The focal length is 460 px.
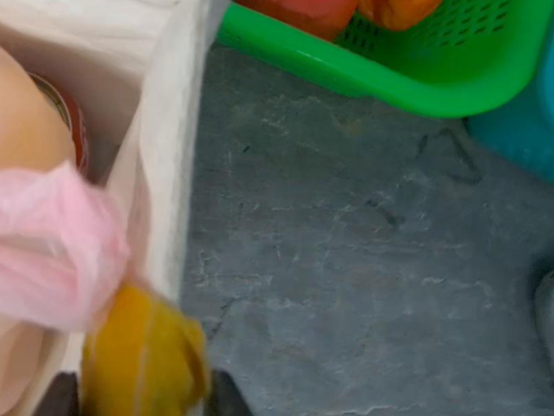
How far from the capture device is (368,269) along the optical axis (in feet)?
1.14

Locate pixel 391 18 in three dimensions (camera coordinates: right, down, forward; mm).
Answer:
(71, -117, 321)

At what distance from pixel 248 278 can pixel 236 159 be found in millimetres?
74

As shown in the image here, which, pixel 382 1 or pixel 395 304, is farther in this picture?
pixel 395 304

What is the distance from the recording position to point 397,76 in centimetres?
25.2

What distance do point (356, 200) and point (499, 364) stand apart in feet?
0.43

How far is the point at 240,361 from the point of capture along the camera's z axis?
1.035ft

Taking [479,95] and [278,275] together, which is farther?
[278,275]

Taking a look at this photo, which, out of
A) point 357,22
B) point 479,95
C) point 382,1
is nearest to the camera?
point 479,95

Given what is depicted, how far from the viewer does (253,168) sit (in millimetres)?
325

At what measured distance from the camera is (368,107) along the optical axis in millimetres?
357

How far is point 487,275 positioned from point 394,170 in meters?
0.09

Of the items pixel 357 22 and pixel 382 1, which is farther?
pixel 357 22

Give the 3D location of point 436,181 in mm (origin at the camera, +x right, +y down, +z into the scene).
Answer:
(104, -21, 369)

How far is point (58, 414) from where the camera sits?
0.07m

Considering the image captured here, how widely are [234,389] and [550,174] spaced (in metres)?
0.34

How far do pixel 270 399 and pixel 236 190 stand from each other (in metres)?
0.12

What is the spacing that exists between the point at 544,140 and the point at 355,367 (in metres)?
0.17

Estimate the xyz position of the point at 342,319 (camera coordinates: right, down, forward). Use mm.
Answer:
(37, 66, 340)

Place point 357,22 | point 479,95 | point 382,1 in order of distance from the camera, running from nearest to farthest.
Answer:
point 479,95 < point 382,1 < point 357,22

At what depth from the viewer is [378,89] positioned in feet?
0.82

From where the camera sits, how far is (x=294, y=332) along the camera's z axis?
12.94 inches

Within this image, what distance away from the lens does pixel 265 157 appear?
32.9 centimetres
